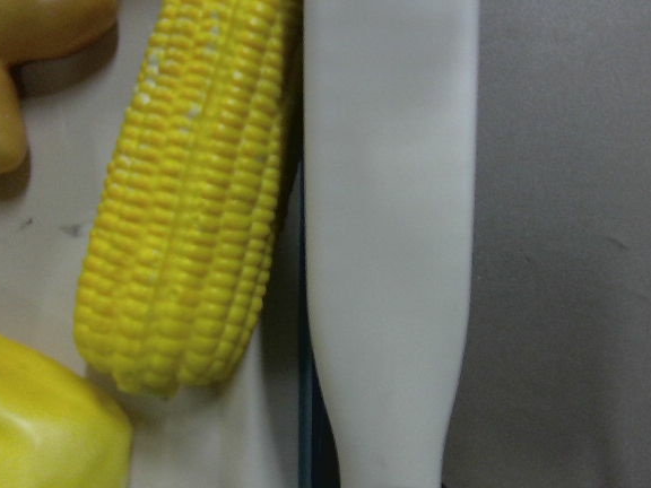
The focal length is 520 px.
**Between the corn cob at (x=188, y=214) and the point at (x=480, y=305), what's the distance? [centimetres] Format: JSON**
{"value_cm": 11.6}

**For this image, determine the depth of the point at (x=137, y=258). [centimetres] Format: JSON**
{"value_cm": 14.5}

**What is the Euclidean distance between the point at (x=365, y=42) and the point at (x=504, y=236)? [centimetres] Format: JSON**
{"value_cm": 11.3}

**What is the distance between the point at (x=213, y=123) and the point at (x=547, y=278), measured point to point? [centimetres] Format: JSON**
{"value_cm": 13.6}

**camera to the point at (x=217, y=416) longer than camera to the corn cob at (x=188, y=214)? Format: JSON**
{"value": true}

